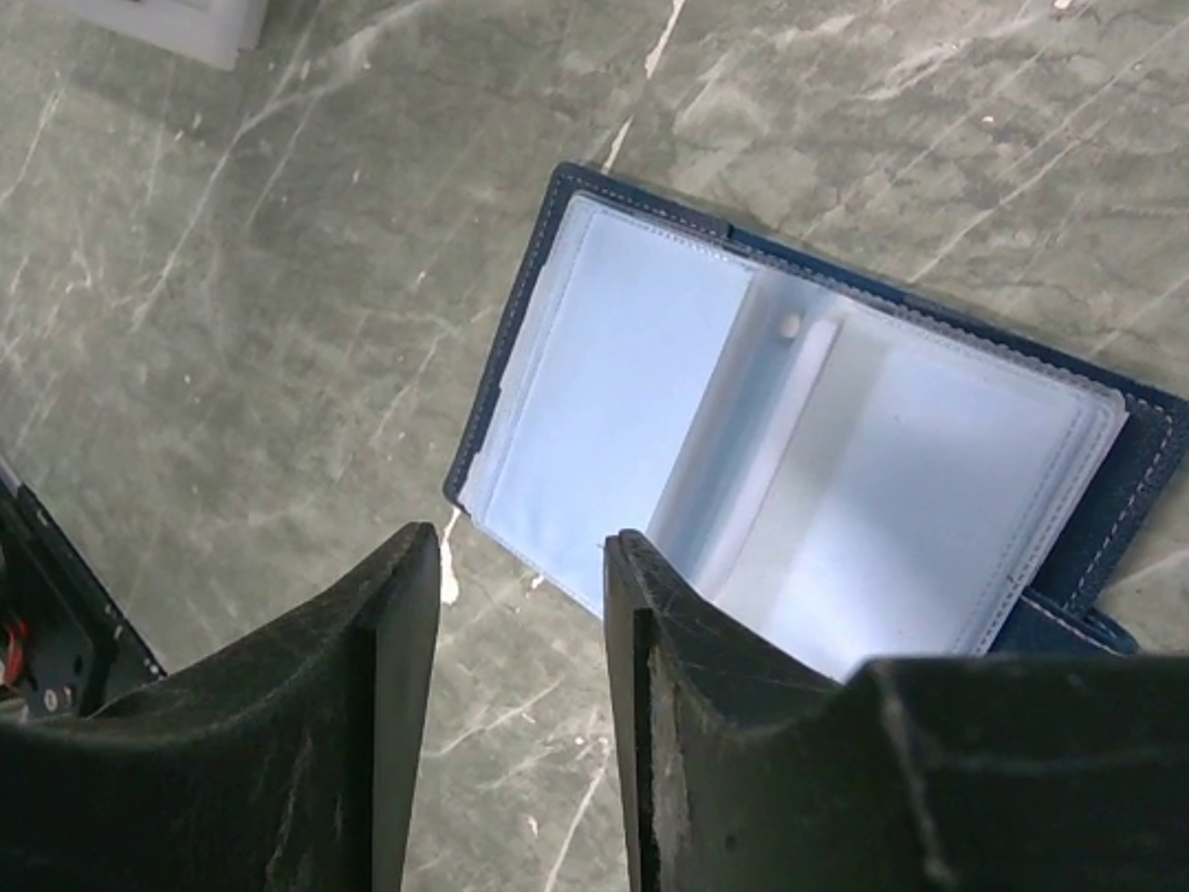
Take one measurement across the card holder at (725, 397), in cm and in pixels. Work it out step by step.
Actual size ≈ 15.5 cm
Opposite edges: (493, 353), (1092, 580)
Apparent size = √((1092 − 493)² + (580 − 353)²) = 641 px
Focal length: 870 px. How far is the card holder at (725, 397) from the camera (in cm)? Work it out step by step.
Depth = focal length × actual size ÷ apparent size = 870 × 15.5 ÷ 641 = 21.0 cm
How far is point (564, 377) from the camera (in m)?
0.225
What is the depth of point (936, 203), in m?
0.182
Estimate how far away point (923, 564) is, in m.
0.172
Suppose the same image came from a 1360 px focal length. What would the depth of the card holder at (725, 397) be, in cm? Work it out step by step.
Depth = focal length × actual size ÷ apparent size = 1360 × 15.5 ÷ 641 = 32.9 cm
